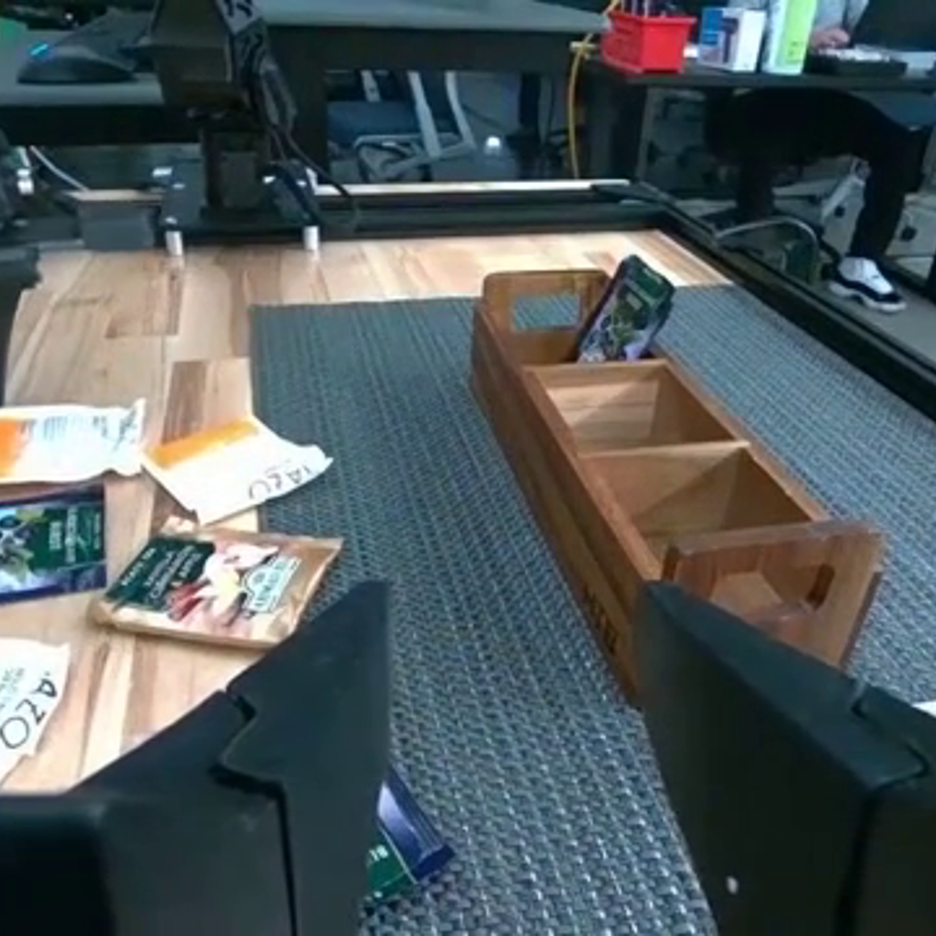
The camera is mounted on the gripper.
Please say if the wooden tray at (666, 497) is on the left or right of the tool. right
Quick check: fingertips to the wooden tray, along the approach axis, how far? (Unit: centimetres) approx. 21 centimeters
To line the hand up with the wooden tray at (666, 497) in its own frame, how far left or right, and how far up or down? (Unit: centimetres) right 8 centimeters, then down 7 centimeters
